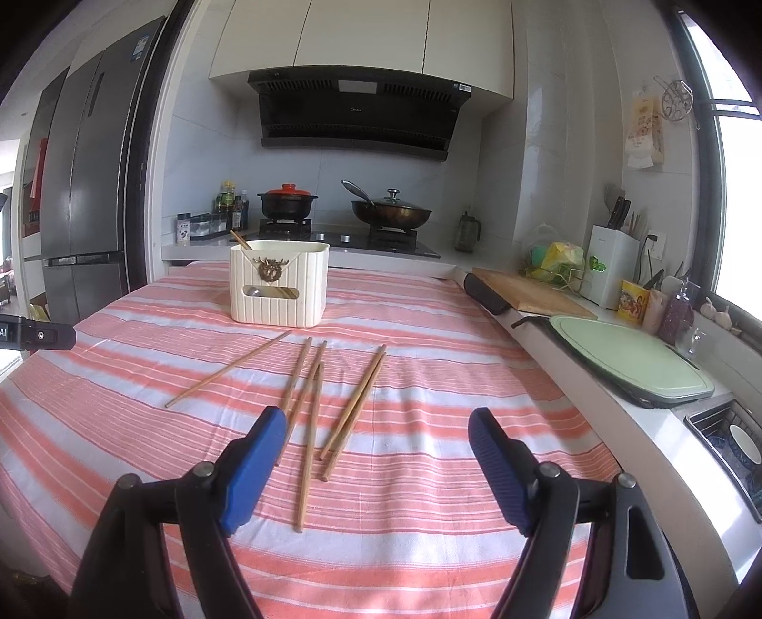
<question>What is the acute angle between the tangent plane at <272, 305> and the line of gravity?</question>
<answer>4°</answer>
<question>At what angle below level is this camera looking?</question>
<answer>20°</answer>
